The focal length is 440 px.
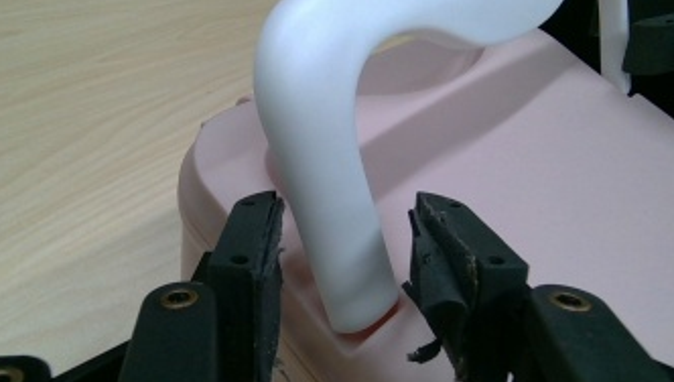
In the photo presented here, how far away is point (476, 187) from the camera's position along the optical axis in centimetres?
15.9

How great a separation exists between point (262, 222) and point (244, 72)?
32.4 centimetres

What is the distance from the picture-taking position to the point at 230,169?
137mm

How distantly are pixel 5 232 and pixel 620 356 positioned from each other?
0.286 metres

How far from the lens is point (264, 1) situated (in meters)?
0.463

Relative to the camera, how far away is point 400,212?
0.129m

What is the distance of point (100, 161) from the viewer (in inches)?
11.12

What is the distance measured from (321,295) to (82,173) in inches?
9.57

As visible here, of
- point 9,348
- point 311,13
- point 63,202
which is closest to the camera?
point 311,13

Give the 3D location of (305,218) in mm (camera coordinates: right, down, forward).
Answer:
(-6, 5, 86)

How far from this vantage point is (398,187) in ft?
0.454

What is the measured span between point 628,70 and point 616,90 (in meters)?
0.010

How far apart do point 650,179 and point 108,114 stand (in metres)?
0.321

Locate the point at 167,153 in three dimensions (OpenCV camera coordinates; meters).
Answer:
(-0.120, -0.026, 0.304)

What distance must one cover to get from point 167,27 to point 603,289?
38.6 cm

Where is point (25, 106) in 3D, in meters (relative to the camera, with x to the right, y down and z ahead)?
(-0.215, -0.058, 0.290)

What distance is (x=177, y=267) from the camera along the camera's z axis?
10.08 inches

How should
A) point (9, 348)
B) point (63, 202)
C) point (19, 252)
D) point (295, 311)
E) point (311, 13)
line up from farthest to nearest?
point (63, 202) > point (19, 252) > point (9, 348) > point (295, 311) > point (311, 13)

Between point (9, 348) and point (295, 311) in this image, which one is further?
point (9, 348)

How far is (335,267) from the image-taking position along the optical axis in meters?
0.090

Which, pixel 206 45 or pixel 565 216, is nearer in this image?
pixel 565 216

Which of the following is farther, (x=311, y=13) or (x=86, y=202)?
(x=86, y=202)

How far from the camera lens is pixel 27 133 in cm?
27.8
